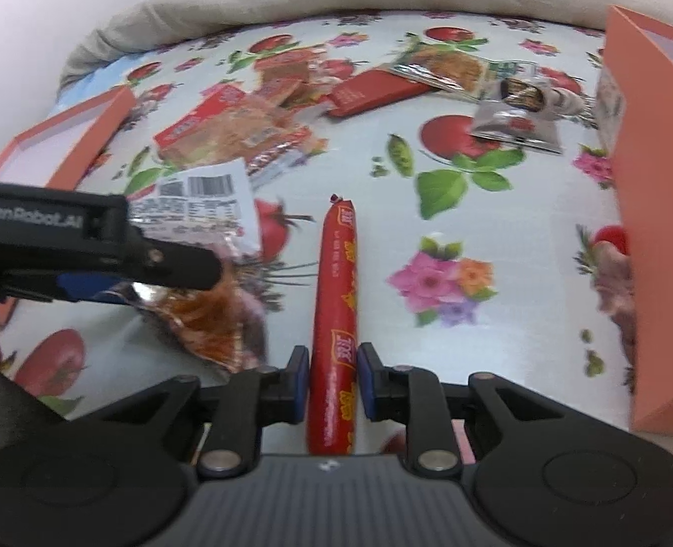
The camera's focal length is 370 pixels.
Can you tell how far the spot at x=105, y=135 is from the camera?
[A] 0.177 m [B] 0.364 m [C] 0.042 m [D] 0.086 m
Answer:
B
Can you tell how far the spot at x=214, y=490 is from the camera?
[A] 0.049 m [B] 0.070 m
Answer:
A
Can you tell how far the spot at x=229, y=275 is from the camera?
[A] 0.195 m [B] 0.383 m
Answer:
A
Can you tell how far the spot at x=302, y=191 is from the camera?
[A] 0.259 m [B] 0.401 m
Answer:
A
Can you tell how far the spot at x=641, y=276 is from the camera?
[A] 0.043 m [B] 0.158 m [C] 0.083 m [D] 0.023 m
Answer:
B
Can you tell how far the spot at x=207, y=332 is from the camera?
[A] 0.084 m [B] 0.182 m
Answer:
B
